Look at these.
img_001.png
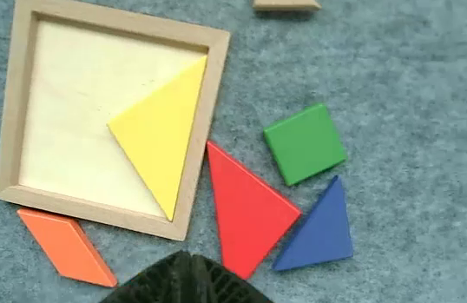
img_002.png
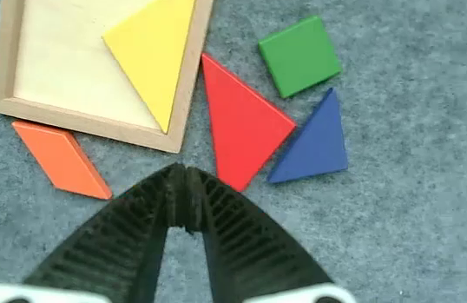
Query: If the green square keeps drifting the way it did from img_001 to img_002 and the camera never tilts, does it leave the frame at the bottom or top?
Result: top
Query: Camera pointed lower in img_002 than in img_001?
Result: yes
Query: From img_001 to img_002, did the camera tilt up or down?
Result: down
